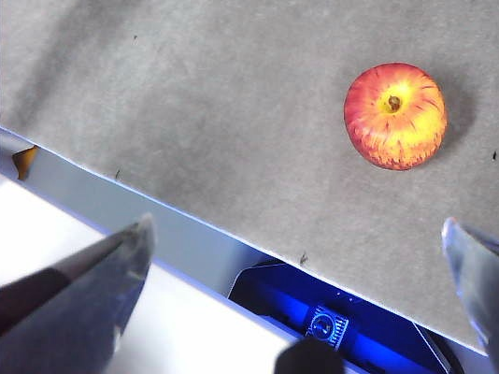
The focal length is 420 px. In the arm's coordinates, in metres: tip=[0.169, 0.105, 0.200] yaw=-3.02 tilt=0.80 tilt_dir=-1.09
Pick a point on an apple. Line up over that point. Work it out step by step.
Apple: at (396, 114)
Going straight down, the gripper lands at: (391, 277)
Offset right in the image: about 0.020 m
Offset up in the image: about 0.096 m
Image right, in the arm's axes = (cos(yaw), sin(yaw)) = (cos(-3.02), sin(-3.02)) = (-0.993, -0.121)
Image up, in the arm's axes = (-sin(yaw), cos(yaw)) = (0.121, -0.993)
Move = offset right * image right + offset up * image up = 0.020 * (-0.993, -0.121) + 0.096 * (0.121, -0.993) = (-0.008, -0.098) m
Goal = tip + move = (0.169, 0.105) + (-0.008, -0.098) = (0.161, 0.007) m
Distance to move = sqrt((-0.008)^2 + (-0.098)^2) = 0.098 m
Already lined up (within 0.02 m)? 0.098 >= 0.02, so no
